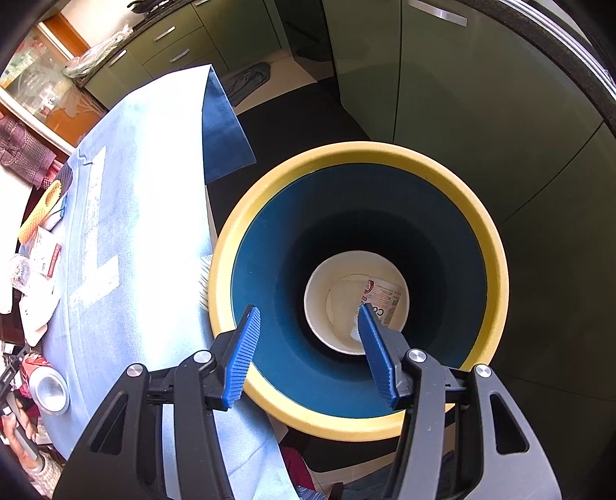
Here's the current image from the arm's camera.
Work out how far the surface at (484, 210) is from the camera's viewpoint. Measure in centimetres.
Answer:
13.9 cm.
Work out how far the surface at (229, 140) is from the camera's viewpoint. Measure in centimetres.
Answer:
40.1 cm.
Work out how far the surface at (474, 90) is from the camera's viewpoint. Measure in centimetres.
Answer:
24.9 cm.
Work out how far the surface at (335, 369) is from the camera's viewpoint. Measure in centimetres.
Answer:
23.7 cm.
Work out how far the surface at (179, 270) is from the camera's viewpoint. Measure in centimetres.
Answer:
16.8 cm.
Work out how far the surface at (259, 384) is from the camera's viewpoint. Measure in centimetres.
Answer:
15.0 cm.
